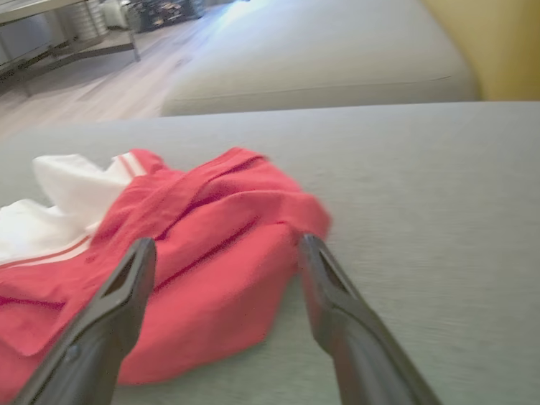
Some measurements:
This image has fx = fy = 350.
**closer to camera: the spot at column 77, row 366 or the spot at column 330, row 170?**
the spot at column 77, row 366

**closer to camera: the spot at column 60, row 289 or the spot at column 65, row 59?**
the spot at column 60, row 289

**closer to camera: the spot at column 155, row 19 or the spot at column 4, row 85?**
the spot at column 4, row 85

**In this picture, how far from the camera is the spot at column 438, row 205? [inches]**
around 10.6 inches

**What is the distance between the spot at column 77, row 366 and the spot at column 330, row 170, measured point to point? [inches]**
around 10.9 inches

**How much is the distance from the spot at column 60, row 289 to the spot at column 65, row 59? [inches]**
around 108.0 inches

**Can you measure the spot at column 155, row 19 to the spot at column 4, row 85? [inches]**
around 55.2 inches

